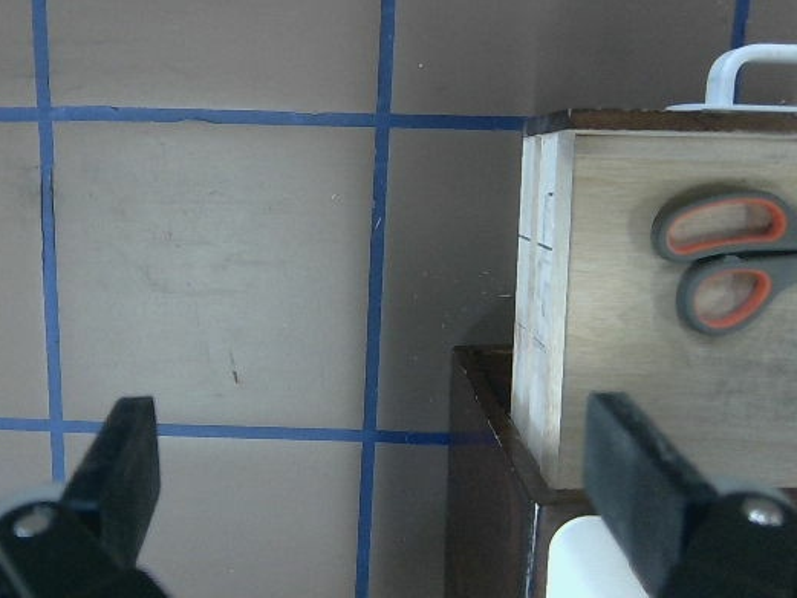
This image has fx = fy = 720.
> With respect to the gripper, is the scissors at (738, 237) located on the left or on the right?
Right
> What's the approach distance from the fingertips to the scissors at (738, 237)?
Approximately 236 millimeters
